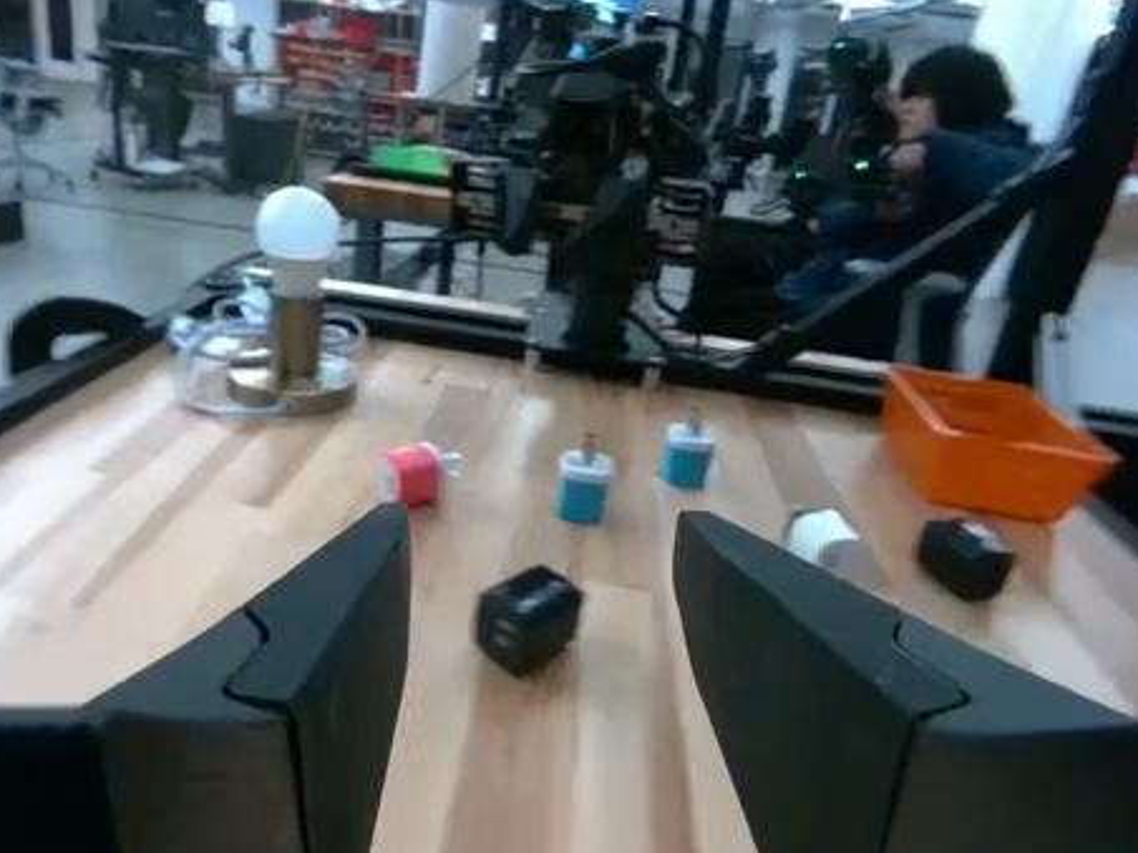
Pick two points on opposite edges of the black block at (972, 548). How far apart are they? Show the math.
Actual size ≈ 4.1 cm
Edges: (940, 581), (990, 531)
Size in the image = √((990 − 940)² + (581 − 531)²) = 71 px
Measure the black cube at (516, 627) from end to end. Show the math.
Actual size ≈ 5.1 cm
Edges: (488, 656), (564, 580)
Size in the image = √((564 − 488)² + (656 − 580)²) = 107 px
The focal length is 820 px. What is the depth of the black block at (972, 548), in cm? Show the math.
Depth = focal length × actual size / size in the image = 820 × 4.1 / 71 = 47.4 cm
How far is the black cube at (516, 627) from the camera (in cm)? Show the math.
Depth = focal length × actual size / size in the image = 820 × 5.1 / 107 = 39.1 cm
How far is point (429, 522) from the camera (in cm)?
49.7
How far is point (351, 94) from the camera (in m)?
4.011
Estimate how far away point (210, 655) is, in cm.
6.6
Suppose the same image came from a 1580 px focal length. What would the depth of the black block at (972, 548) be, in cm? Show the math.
Depth = focal length × actual size / size in the image = 1580 × 4.1 / 71 = 91.2 cm
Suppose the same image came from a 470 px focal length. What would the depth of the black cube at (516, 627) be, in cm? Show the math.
Depth = focal length × actual size / size in the image = 470 × 5.1 / 107 = 22.4 cm
